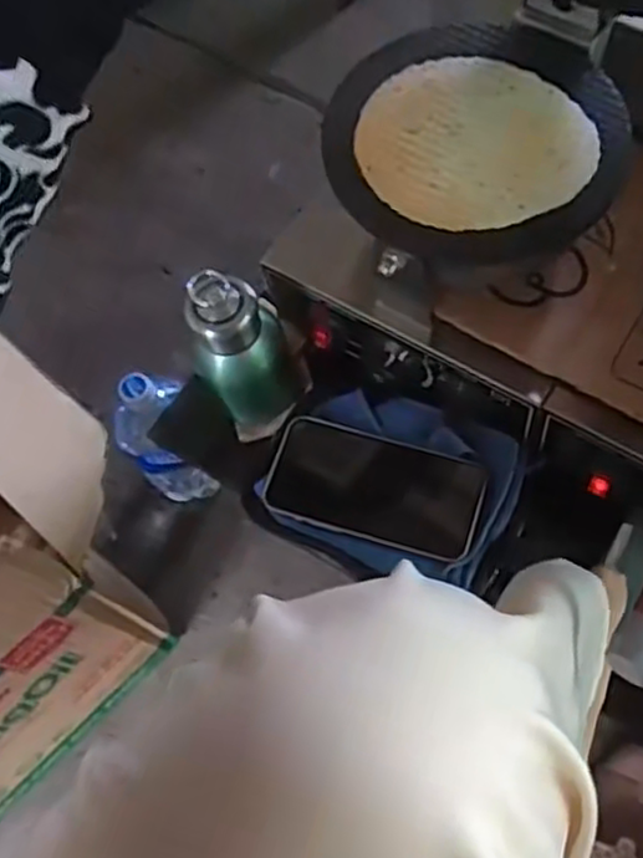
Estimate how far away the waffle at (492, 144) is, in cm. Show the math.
Endpoints: (352, 144), (601, 144)
Physical size ≈ 16.8 cm
Size in pixels = 601 - 352 = 249 px
Focal length ≈ 800 px
Depth = focal length · physical size / size in pixels = 800 · 16.8 / 249 = 54.0 cm
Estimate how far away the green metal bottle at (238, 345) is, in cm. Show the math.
Endpoints: (199, 271), (279, 426)
Physical size ≈ 13.7 cm
Size in pixels = √((279 - 199)² + (426 - 271)²) = 174 px
Depth = focal length · physical size / size in pixels = 800 · 13.7 / 174 = 63.0 cm
